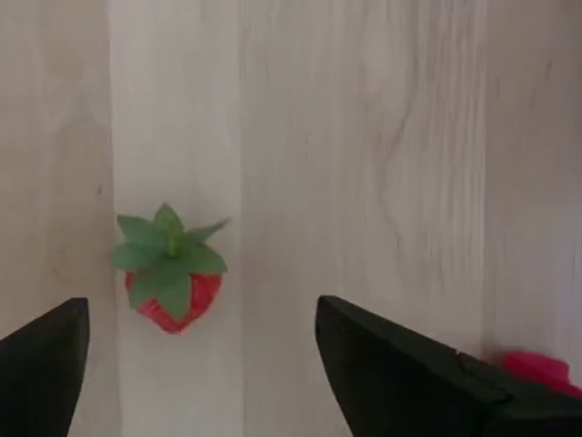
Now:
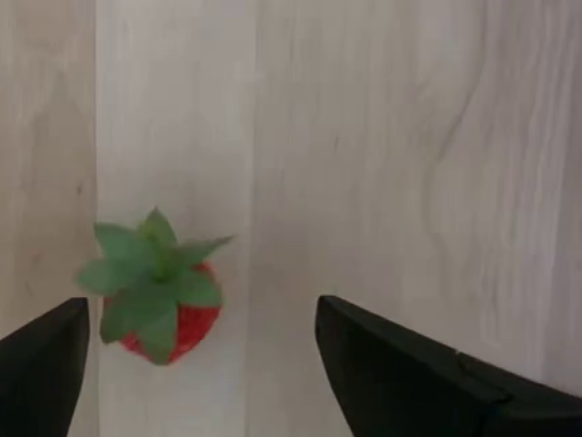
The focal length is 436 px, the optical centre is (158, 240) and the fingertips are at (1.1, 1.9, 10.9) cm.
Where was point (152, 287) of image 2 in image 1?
[167, 263]
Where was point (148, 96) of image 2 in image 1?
[154, 111]
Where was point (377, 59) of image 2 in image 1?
[333, 79]
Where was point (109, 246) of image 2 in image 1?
[130, 232]
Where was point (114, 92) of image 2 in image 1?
[126, 109]
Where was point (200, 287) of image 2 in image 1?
[207, 259]
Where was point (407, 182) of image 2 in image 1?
[364, 177]
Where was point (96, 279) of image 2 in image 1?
[121, 258]
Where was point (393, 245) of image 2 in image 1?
[356, 231]
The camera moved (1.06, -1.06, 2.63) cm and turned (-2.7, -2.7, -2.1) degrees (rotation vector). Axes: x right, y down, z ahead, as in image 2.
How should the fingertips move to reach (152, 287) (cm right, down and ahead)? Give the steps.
In image 1: (167, 263)
Lens distortion: small
Without the rotation = (167, 263) rotated by (2.7, 2.7, 2.1) degrees = (187, 243)
Shift in y = 243 - 287 = -44 px
Pixels from centre = 243 - 240 = 3 px
Depth = (focal length * move down - pixels from centre * move ahead) / shift = (436 * (-1.06) - 3 * 2.63) / (-44) = (-462.16 - 7.89) / (-44) = -470.05 / (-44) = 10.7 cm
Right of the camera = (x - centre x) * depth / focal length = (152 - 158) * 10.7 / 436 = -0.1 cm
Down from the camera = (y - centre y) * depth / focal length = (287 - 240) * 10.7 / 436 = 1.2 cm
From the fingertips = (right, down, depth) - fingertips = (-0.1, 1.2, 10.7) - (1.1, 1.9, 10.9) = (-1.2, -0.7, -0.2) cm
If I closed now, would that point be between the fingertips? yes
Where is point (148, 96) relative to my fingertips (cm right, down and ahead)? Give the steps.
In image 1: (154, 111)
Lens distortion: small
Without the rotation = (154, 111) rotated by (2.7, 2.7, 2.1) degrees = (180, 89)
Shift in x = 180 - 148 = 32 px
Pixels from centre = 180 - 158 = 22 px
Depth = (focal length * move right - pixels from centre * move ahead) / shift = (436 * 1.06 - 22 * 2.63) / 32 = (462.16 - 57.86) / 32 = 404.3 / 32 = 12.6 cm
Right of the camera = (x - centre x) * depth / focal length = (148 - 158) * 12.6 / 436 = -0.3 cm
Down from the camera = (y - centre y) * depth / focal length = (96 - 240) * 12.6 / 436 = -4.2 cm
From the fingertips = (right, down, depth) - fingertips = (-0.3, -4.2, 12.6) - (1.1, 1.9, 10.9) = (-1.4, -6.1, 1.7) cm
If I closed now, would that point be between the fingertips? no
